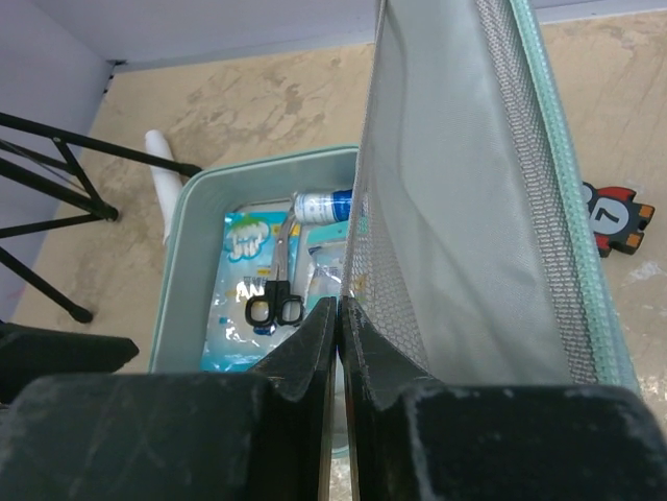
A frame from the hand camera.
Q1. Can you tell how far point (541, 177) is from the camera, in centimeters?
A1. 16.7 centimeters

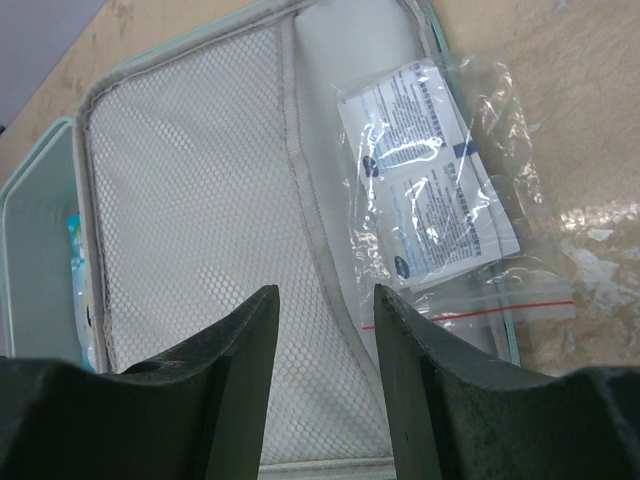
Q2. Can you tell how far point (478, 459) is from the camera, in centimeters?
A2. 5.6 centimeters

